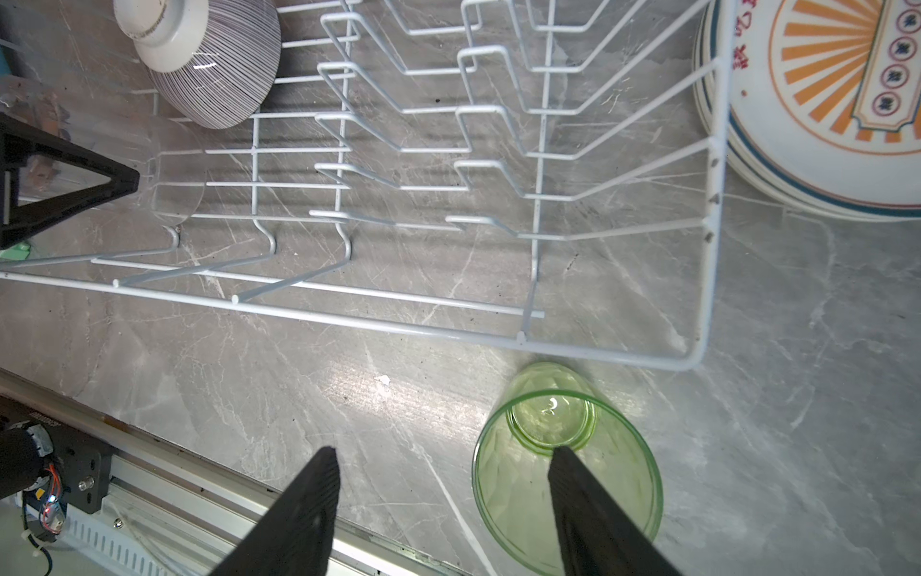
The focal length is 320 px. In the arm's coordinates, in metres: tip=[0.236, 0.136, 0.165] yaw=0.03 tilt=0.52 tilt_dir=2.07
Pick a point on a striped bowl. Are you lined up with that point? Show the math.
Striped bowl: at (209, 65)
Going straight down, the gripper lands at: (498, 348)
Offset right in the picture: about -0.191 m
Offset up in the picture: about 0.189 m
Picture right, in the arm's axes = (cos(yaw), sin(yaw)) = (cos(0.03), sin(0.03)) = (1.000, 0.030)
Picture up, in the arm's axes = (-sin(yaw), cos(yaw)) = (-0.030, 1.000)
Move = offset right * picture right + offset up * picture up = -0.191 * (1.000, 0.030) + 0.189 * (-0.030, 1.000) = (-0.197, 0.183) m
New position = tip + move = (0.236, 0.136) + (-0.197, 0.183) = (0.039, 0.319) m
Length of the move = sqrt((-0.197)^2 + 0.183^2) = 0.269 m
Lined up (within 0.02 m)? 0.269 >= 0.02, so no
